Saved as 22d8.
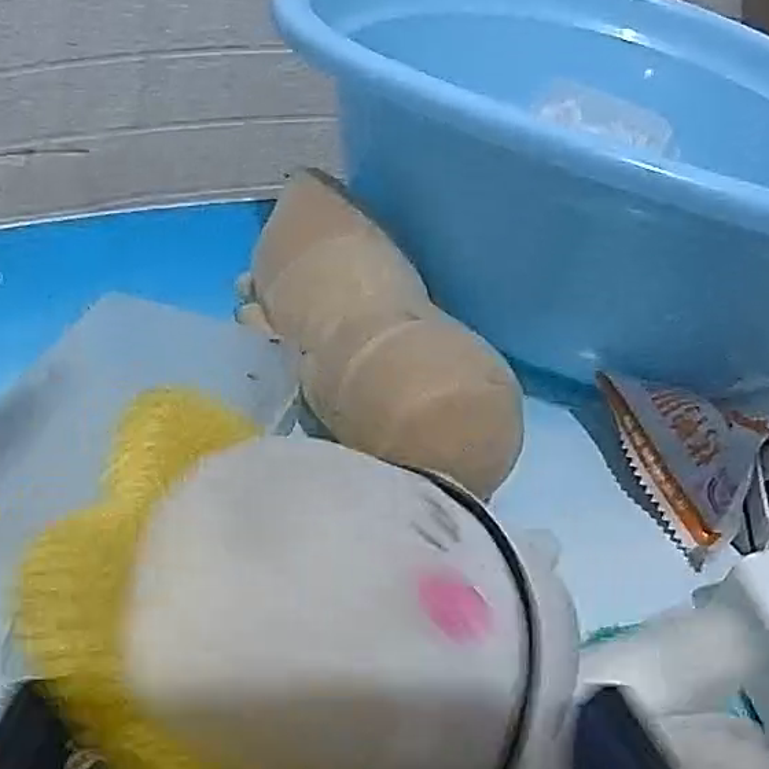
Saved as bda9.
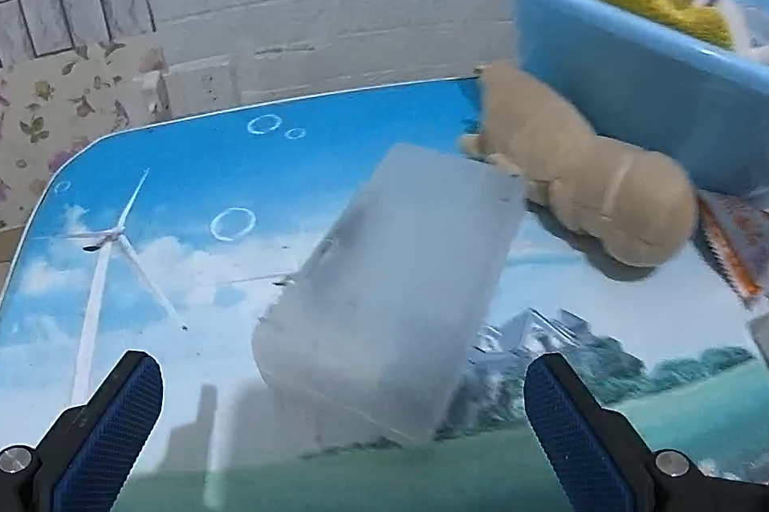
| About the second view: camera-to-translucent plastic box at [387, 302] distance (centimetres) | 15 |
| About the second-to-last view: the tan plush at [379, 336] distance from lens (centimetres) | 20 |
